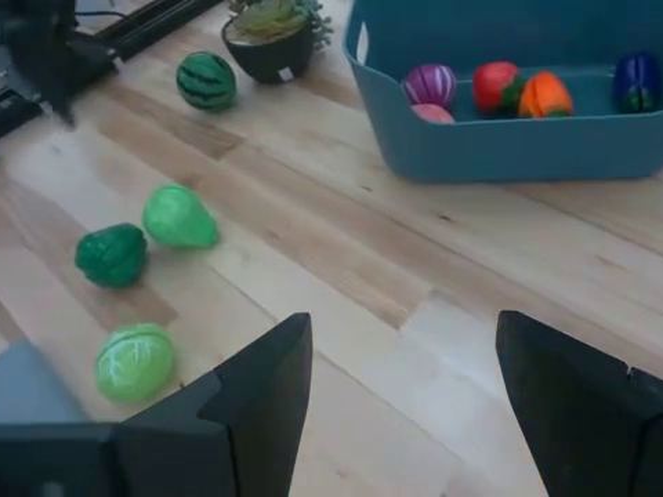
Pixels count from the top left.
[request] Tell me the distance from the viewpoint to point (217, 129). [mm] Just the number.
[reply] 497
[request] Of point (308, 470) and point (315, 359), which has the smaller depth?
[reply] point (308, 470)
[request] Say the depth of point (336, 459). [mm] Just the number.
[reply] 268
